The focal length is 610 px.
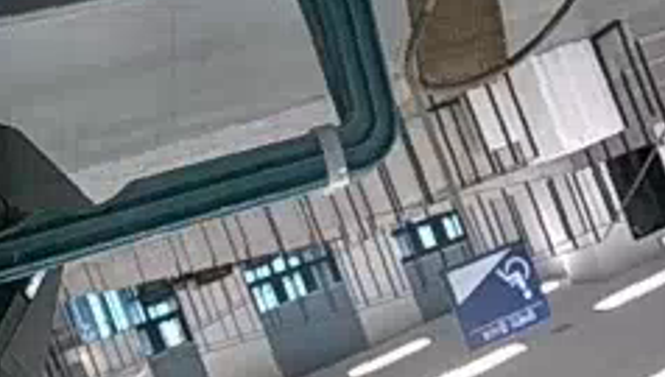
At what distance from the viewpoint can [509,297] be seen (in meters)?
3.850

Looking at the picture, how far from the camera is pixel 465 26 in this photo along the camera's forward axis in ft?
5.797

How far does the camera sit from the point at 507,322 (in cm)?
379.7

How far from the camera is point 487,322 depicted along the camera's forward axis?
148.14 inches

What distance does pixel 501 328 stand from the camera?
377.6 centimetres

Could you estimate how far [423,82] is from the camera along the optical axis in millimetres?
1747
